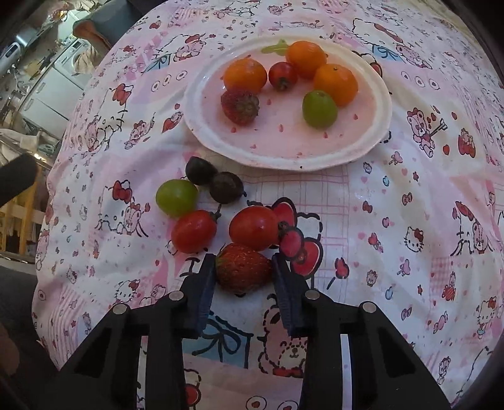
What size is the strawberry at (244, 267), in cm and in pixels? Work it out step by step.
Physical size ≈ 3.0 cm
Edge pixels: (232, 293), (253, 248)
Size in the image = sqrt((253 - 232)^2 + (293 - 248)^2) = 50 px
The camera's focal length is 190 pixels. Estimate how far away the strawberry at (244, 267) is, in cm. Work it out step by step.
Depth = focal length * physical size / size in the image = 190 * 3.0 / 50 = 11.4 cm
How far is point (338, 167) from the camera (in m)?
0.131
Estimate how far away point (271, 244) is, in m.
0.121
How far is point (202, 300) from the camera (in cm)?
7.5
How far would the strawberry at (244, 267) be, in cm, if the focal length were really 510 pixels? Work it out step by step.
Depth = focal length * physical size / size in the image = 510 * 3.0 / 50 = 30.6 cm
